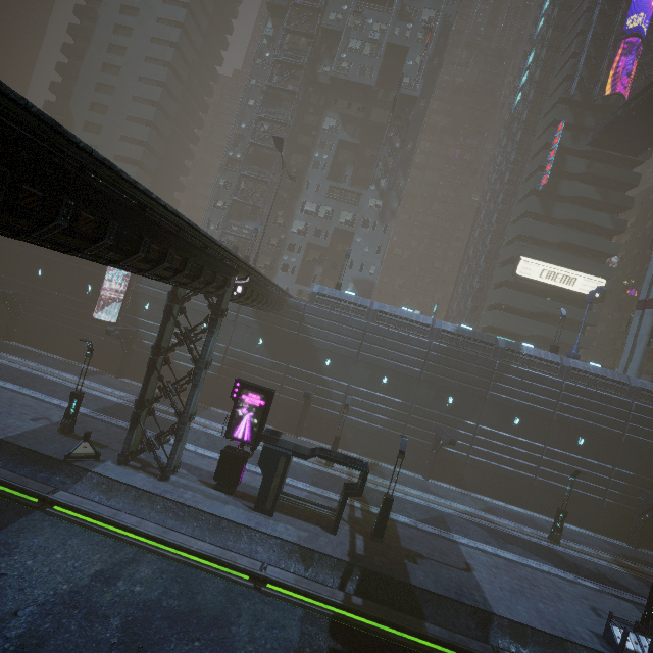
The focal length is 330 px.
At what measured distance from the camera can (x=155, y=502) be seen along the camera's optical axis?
15906 millimetres

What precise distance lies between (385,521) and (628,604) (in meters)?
15.4

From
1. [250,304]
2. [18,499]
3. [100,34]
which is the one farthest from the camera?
[100,34]

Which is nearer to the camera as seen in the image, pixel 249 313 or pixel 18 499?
pixel 18 499

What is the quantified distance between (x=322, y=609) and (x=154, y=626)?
632cm

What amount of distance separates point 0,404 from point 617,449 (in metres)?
46.7

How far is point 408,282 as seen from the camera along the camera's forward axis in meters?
68.8

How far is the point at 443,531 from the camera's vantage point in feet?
68.5

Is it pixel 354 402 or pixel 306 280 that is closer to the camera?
pixel 354 402

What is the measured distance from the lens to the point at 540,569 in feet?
64.8

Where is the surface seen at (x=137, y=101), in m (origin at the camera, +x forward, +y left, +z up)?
(47.88, 27.75, 32.99)

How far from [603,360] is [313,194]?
5140 cm

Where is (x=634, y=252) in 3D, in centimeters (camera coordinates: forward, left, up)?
(5153, -4855, 1168)

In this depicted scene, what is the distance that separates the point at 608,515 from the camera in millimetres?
28500

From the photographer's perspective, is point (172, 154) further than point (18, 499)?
Yes

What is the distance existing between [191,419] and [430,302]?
58977 mm

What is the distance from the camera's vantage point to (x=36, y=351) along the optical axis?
3155cm

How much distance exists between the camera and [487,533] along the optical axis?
73.5 feet

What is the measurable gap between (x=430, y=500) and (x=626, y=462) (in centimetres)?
1881

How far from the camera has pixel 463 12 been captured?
229 ft

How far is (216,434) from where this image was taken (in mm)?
25156

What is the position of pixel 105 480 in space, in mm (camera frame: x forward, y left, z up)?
(16203, 10962, -7621)

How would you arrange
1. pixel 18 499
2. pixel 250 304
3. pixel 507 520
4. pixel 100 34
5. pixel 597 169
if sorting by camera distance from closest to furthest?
pixel 18 499
pixel 250 304
pixel 507 520
pixel 597 169
pixel 100 34
